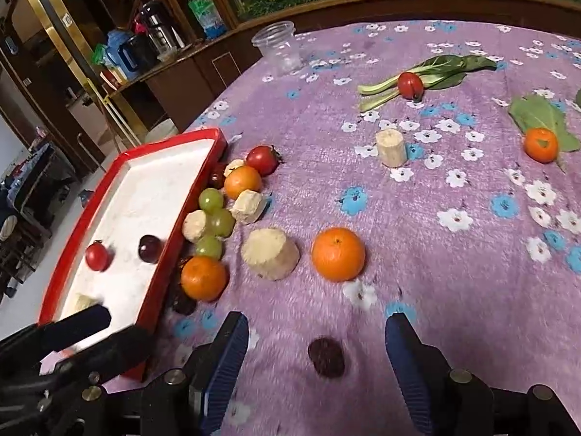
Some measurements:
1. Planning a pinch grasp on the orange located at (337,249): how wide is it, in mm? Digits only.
35
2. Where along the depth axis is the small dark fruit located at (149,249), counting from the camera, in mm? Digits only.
262
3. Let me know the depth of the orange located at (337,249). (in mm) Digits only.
190
